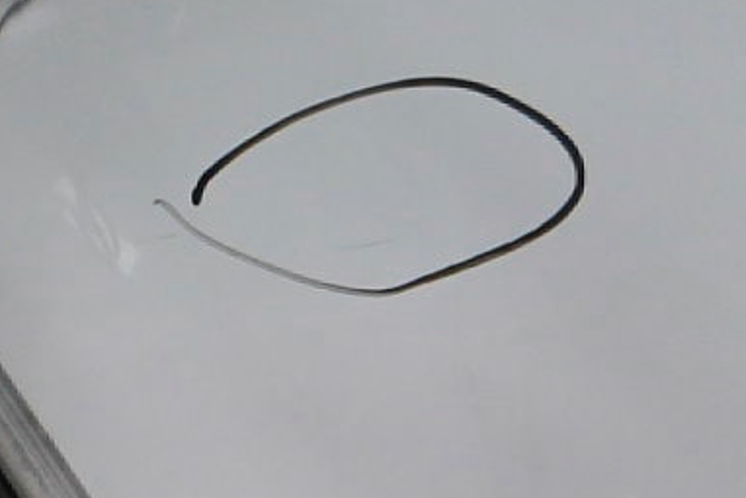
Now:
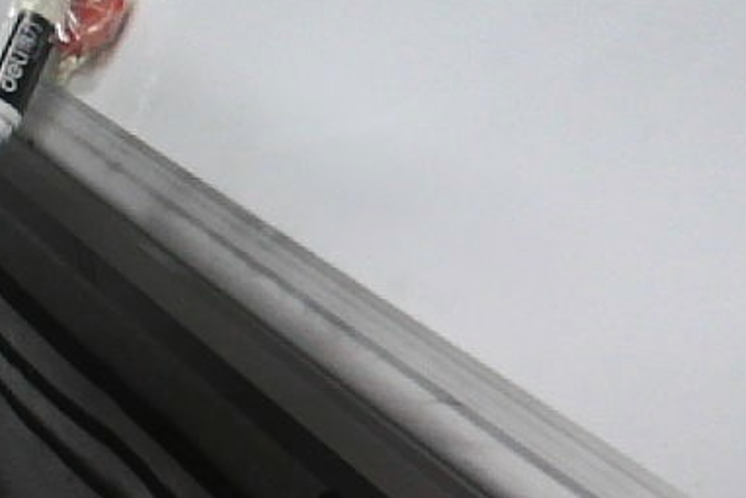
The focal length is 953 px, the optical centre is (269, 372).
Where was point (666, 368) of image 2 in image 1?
out of view
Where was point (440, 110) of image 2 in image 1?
[167, 391]
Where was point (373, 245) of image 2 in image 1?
[106, 475]
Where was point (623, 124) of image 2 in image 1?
[266, 458]
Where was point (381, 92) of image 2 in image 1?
[134, 356]
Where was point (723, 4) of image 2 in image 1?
[340, 401]
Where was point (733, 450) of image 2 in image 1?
out of view
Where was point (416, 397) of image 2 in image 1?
out of view
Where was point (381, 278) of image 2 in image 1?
out of view
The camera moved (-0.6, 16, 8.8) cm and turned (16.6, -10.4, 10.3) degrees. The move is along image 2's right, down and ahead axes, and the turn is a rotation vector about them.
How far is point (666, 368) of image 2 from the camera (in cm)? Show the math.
Same point in image 1: out of view, so can't triangulate
Depth by eye ≈ 17.6 cm
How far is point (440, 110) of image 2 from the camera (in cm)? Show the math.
Same point in image 1: (167, 391)
Lens distortion: small
With the camera's turn undone = (167, 391) rotated by (-16.6, 10.4, -10.3) degrees = (371, 679)
Disparity in y = 679 − 110 = 569 px
Pixels from centre = 679 − 372 = 307 px
Depth = (focal length × move down − pixels from centre × move ahead) ÷ disparity = (953 × 16 − 307 × 8.8) ÷ 569 = (15248 − 2701.6) ÷ 569 = 12546.4 ÷ 569 = 22.0 cm
